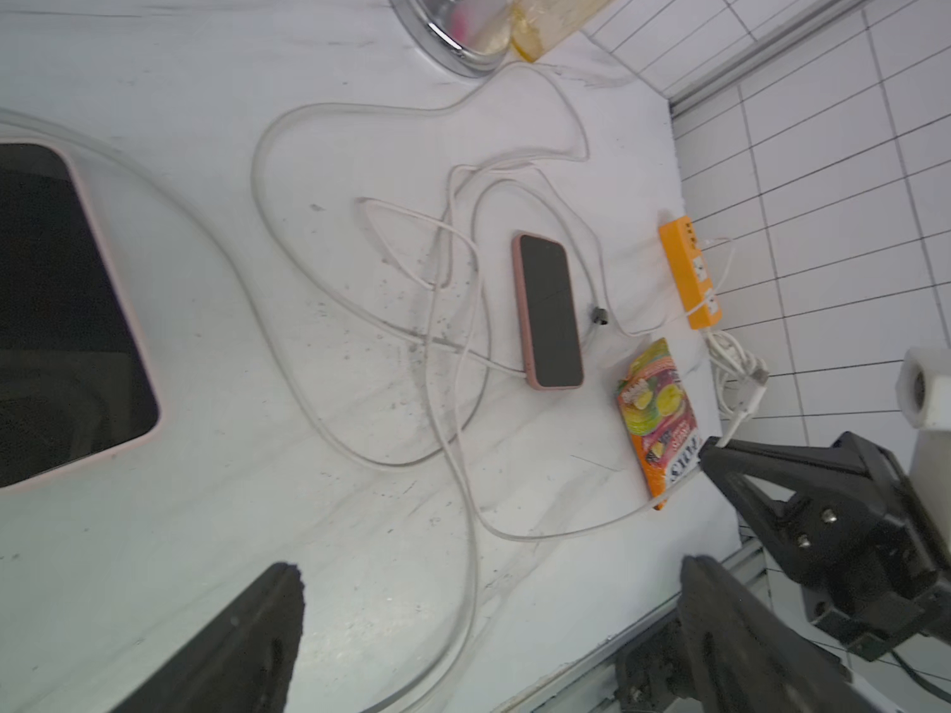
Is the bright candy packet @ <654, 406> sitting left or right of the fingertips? right
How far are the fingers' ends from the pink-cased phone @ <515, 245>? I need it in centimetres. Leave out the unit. 35.4
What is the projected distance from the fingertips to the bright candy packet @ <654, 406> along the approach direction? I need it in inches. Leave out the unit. 13.3
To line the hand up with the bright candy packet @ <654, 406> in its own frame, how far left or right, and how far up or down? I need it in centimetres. 21.0 to the right, 20.2 down
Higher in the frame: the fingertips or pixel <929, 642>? the fingertips
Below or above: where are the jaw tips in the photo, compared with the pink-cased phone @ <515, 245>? below
